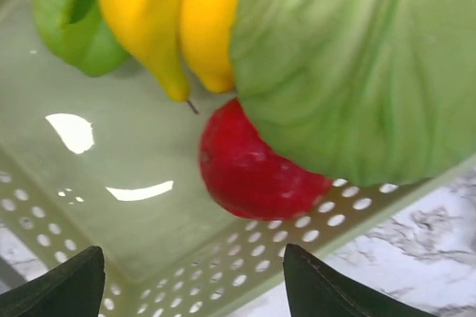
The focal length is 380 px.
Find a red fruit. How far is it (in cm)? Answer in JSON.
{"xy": [255, 184], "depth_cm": 17.7}
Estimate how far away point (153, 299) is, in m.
0.24
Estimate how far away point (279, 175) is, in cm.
17.2
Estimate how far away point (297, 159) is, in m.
0.13
